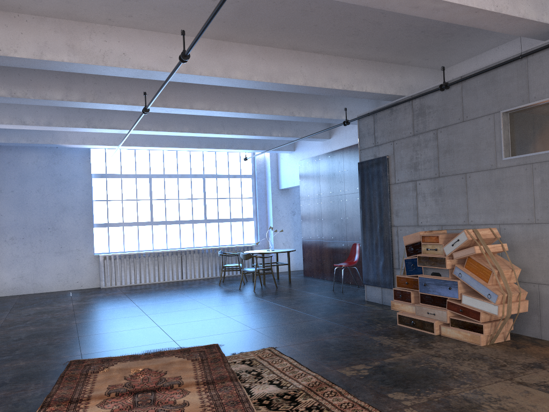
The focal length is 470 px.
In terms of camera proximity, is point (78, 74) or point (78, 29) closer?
point (78, 29)

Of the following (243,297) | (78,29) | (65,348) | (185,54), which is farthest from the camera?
(243,297)

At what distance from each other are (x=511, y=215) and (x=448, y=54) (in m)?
2.98

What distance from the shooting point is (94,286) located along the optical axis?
489 inches

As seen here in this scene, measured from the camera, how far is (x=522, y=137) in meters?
5.72

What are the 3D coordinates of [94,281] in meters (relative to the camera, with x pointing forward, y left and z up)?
(12.41, 5.23, -1.71)

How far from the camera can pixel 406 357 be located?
16.4ft

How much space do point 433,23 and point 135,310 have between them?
22.3 feet

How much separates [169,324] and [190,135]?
15.2 feet

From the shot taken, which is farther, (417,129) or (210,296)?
(210,296)

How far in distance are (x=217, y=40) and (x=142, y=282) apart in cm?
815

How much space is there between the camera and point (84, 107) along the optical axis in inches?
299

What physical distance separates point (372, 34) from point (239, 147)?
6.69 metres

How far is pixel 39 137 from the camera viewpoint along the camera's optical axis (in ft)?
34.6

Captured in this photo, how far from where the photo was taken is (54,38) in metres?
5.52

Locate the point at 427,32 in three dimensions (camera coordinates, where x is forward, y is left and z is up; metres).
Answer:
(6.47, -1.81, 2.50)

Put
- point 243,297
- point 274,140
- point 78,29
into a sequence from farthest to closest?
point 274,140, point 243,297, point 78,29

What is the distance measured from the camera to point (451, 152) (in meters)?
6.62

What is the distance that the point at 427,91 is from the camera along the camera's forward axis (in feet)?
23.0

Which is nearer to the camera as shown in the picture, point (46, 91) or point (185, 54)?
point (185, 54)

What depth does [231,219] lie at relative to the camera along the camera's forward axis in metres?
14.2

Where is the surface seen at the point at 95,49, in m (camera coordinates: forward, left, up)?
(5.71, 2.40, 2.01)

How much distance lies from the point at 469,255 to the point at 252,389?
2864 mm
